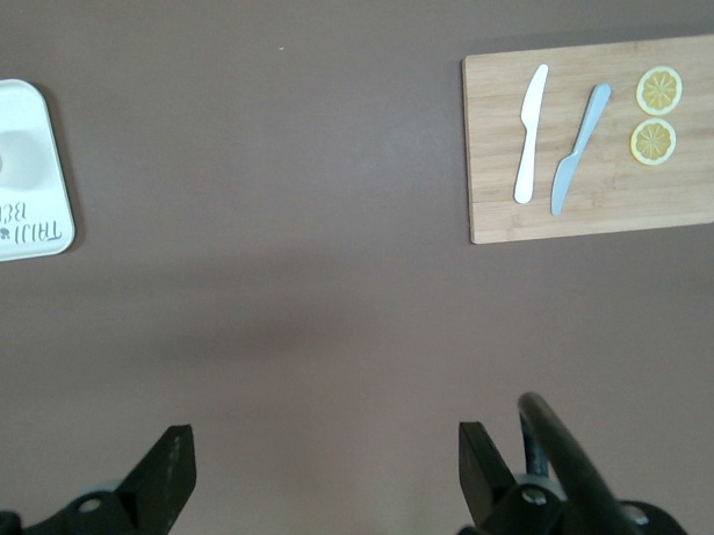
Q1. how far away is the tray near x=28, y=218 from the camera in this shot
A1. Around 58.4 cm

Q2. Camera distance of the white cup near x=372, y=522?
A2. No white cup in this image

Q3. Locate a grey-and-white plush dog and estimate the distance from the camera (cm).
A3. Not visible

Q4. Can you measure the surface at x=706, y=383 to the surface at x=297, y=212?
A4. Around 63.6 cm

